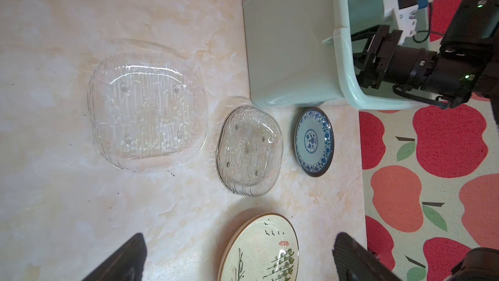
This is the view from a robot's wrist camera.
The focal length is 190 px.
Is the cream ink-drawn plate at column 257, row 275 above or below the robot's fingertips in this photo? In the photo, the cream ink-drawn plate at column 257, row 275 is below the robot's fingertips.
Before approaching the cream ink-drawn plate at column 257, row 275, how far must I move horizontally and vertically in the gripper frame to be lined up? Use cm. Go 3.3 cm right and 29.5 cm down.
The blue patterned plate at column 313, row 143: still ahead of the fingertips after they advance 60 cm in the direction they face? no
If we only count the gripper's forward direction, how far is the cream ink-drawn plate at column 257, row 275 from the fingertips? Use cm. I'd say 14.7 cm.
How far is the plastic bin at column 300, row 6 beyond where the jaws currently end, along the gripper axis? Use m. About 0.227 m.
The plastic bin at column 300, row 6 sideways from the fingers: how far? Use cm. Around 8.0 cm right.
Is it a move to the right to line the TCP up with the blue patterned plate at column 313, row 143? yes
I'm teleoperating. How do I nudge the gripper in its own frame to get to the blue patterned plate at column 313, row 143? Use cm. You'd move 18.0 cm right, 14.9 cm down and 34.4 cm forward.
